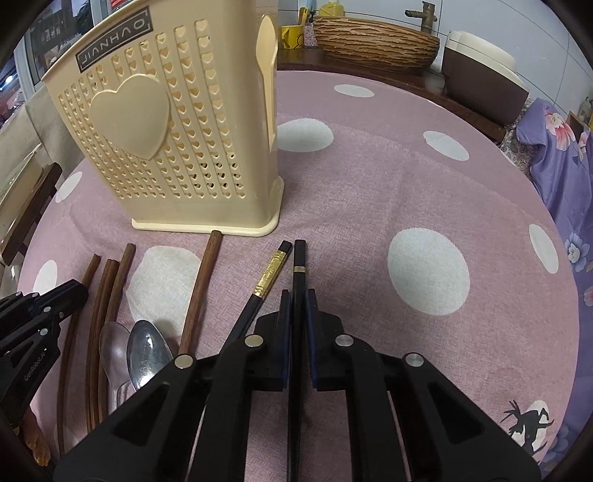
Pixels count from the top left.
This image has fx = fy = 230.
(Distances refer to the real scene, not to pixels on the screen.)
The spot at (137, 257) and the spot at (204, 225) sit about 6.2 centimetres from each other.
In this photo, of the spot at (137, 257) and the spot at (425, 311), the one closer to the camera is the spot at (425, 311).
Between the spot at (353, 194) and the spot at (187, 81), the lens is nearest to the spot at (187, 81).
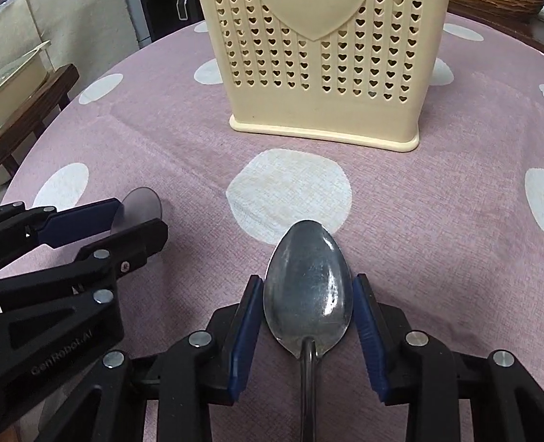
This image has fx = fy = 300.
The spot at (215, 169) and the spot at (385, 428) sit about 16.7 centimetres from each other.
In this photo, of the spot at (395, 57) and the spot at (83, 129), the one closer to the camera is the spot at (395, 57).
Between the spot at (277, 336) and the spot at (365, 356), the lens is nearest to the spot at (365, 356).
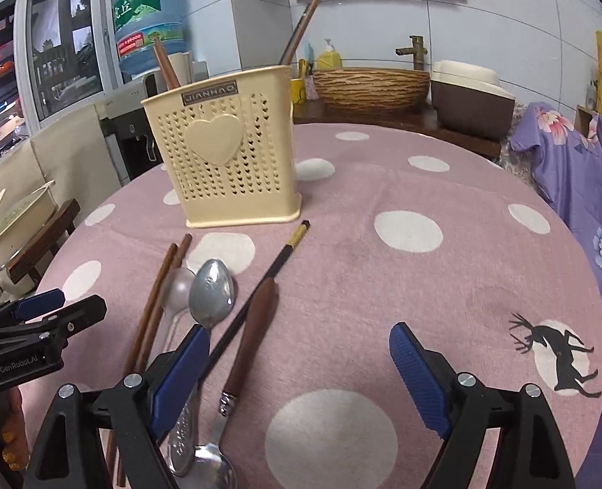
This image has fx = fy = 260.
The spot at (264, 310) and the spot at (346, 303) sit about 5.8 centimetres from each other.
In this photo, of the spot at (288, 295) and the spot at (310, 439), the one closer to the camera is the spot at (310, 439).
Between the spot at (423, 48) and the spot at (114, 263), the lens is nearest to the spot at (114, 263).
